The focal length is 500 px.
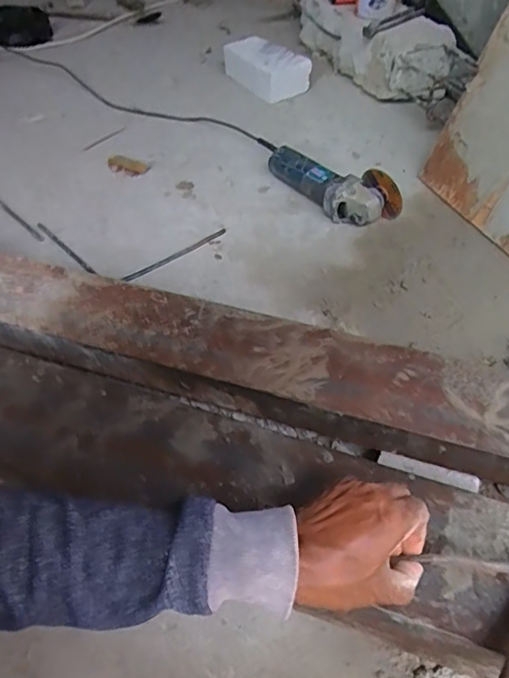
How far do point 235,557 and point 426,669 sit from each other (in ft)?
1.00

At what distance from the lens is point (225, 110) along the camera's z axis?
47.84 inches

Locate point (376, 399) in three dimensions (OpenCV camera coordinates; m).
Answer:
(0.138, 0.068, 0.558)

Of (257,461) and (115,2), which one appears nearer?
(257,461)

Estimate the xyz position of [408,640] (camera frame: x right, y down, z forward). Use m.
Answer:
(0.128, 0.251, 0.413)

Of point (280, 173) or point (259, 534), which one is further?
point (280, 173)

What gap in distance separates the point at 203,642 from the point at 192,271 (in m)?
0.53

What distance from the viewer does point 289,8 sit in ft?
4.75

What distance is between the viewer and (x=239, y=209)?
908 millimetres

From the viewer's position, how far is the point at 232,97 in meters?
1.24

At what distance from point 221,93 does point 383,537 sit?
119.0 cm

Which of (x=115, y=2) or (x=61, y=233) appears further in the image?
(x=115, y=2)

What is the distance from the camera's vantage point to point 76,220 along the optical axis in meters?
0.93

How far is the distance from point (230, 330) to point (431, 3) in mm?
1090

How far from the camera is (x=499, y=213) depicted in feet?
2.77

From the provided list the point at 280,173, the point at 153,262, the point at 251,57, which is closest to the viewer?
the point at 153,262

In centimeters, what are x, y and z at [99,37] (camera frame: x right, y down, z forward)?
(-43.9, -85.3, 140.1)

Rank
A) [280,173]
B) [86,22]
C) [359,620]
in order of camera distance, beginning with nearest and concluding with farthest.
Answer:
[359,620]
[280,173]
[86,22]

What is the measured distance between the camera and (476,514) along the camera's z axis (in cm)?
42.2

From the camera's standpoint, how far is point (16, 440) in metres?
0.46

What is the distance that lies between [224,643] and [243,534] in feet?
0.80

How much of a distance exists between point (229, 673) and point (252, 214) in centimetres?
69.4

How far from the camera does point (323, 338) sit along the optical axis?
61.5 cm
